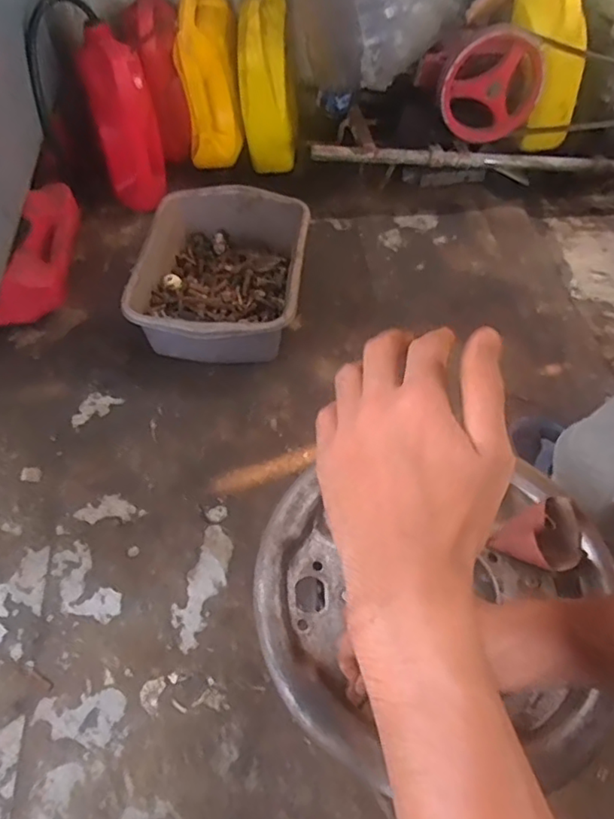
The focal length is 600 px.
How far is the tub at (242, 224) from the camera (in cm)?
101.4
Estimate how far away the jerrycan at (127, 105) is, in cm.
110.7
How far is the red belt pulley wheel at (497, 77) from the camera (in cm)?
110.3
